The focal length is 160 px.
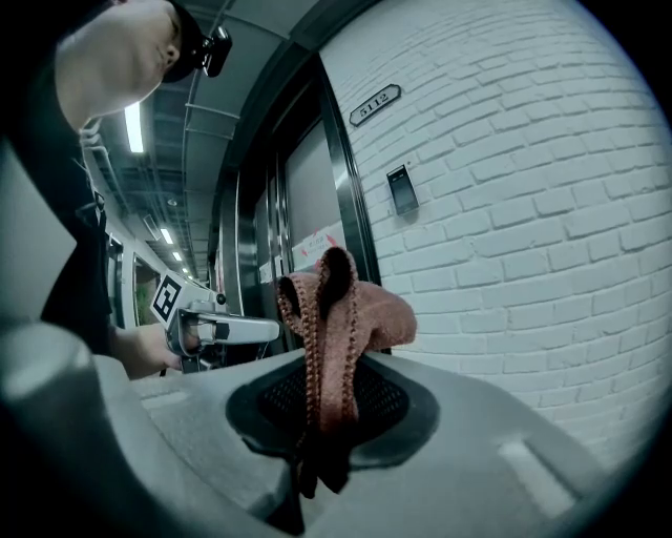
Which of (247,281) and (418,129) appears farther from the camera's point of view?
(247,281)

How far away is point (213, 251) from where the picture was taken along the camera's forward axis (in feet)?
14.897

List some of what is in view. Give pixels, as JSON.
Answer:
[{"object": "small dark number plate", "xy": [374, 103]}]

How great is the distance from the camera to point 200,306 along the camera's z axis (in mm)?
168

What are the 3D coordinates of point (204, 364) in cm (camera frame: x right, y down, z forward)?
(-17.2, 12.5, 15.1)

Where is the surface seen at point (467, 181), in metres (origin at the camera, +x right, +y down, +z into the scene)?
(0.354, -0.235, 0.324)

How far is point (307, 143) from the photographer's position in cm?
116.1

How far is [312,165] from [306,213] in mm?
390

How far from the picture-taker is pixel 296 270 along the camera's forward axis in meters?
1.319

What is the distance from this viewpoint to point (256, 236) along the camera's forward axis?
2060 mm

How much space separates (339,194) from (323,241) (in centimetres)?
46.0

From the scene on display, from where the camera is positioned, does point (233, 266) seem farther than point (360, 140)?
Yes

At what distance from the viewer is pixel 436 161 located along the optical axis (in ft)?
1.235

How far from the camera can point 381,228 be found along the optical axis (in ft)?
1.727

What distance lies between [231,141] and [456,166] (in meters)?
2.543

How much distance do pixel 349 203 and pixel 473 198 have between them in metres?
0.404

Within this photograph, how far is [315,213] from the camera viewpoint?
1.090 meters
